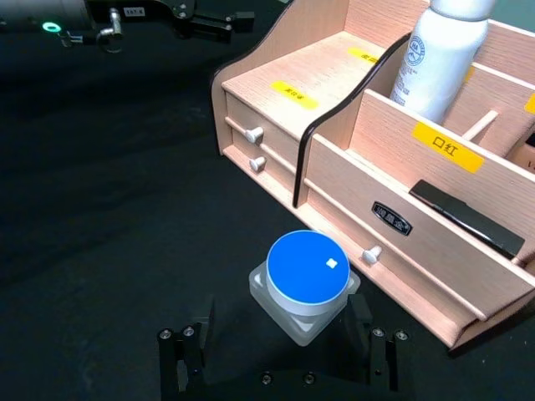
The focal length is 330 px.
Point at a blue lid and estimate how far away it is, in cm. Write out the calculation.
Pixel: (307, 263)
Edge pixels: (267, 267), (349, 267)
Size in the image = 349 - 267 = 82 px
Actual size ~ 5.2 cm
Depth = focal length * actual size / size in the image = 330 * 5.2 / 82 = 20.9 cm
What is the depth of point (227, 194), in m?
0.321
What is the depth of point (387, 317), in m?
0.248
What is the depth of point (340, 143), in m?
0.281
